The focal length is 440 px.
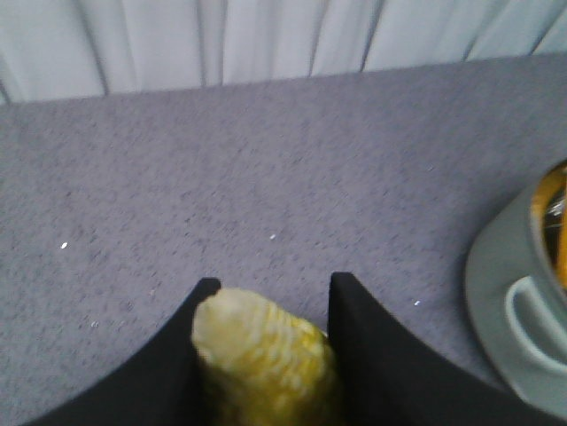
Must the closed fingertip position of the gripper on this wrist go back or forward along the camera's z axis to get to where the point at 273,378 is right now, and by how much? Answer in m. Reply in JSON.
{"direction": "back", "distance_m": 0.038}

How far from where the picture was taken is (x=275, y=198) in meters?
0.503

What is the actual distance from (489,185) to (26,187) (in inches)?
21.14

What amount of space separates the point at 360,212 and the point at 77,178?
0.321 metres

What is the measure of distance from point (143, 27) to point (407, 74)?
385 mm

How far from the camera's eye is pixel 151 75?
0.577m

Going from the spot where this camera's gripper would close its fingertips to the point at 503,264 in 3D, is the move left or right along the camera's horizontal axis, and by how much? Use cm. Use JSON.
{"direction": "right", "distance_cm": 18.6}

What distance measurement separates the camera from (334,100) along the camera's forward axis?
61.3 cm

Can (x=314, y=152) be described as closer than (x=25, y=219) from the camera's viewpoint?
No

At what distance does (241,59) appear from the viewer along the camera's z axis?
586 millimetres

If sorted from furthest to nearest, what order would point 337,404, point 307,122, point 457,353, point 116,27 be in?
point 307,122 → point 116,27 → point 457,353 → point 337,404

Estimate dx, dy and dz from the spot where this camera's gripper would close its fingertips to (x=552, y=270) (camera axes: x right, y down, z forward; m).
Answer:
(0.202, 0.025, 0.200)

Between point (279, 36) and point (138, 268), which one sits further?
point (279, 36)

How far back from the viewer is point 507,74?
2.255ft

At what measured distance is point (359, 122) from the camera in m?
0.590

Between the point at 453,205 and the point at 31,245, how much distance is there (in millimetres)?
462

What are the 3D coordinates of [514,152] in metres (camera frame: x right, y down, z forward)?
(0.317, -0.055, 0.582)

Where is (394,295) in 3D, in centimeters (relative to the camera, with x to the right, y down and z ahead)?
(12.3, 10.3, 44.5)

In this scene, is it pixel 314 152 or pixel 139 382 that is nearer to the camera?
pixel 139 382

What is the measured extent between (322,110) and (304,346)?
0.539 m

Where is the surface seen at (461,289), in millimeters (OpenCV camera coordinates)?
(194, 99, 456)

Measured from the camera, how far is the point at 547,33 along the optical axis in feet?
2.302

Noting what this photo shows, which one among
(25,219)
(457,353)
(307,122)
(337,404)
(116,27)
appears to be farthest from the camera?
(307,122)

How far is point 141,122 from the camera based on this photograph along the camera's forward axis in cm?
55.3

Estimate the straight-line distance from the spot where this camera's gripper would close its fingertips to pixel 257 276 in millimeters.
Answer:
328

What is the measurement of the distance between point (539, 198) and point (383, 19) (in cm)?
34.0

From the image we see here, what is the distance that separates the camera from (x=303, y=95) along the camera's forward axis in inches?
24.15
